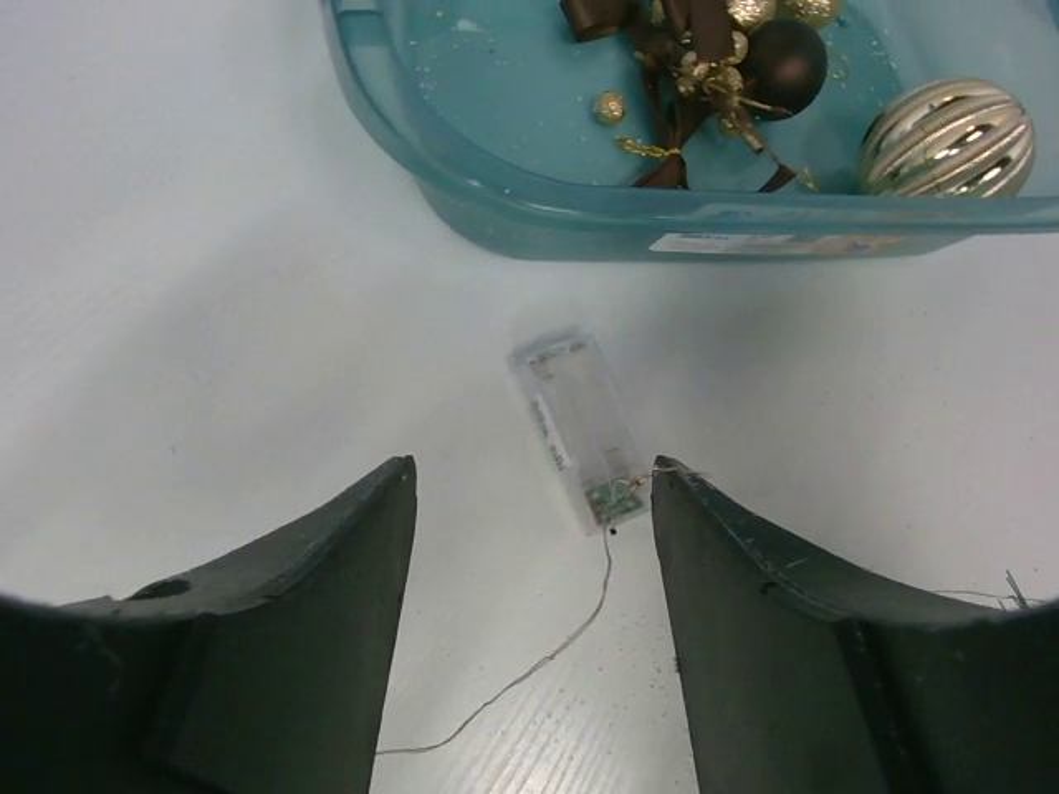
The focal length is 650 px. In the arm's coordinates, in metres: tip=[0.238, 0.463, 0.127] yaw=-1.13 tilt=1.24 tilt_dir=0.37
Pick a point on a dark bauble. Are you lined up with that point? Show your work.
Dark bauble: at (785, 66)
Where the gripper would land if lowered vertically: (476, 538)
Error right in the picture ≈ 0.138 m
Error up in the picture ≈ 0.224 m
Picture right, in the arm's axes = (cos(yaw), sin(yaw)) = (cos(-1.13), sin(-1.13)) = (0.427, -0.904)
Picture up, in the arm's axes = (-sin(yaw), cos(yaw)) = (0.904, 0.427)
Move = error right * picture right + error up * picture up = 0.138 * (0.427, -0.904) + 0.224 * (0.904, 0.427) = (0.261, -0.029) m
New position = tip + move = (0.238, 0.463) + (0.261, -0.029) = (0.499, 0.434) m
Length of the move = sqrt(0.261^2 + (-0.029)^2) = 0.263 m
Lined up (within 0.02 m)? 0.263 >= 0.02, so no
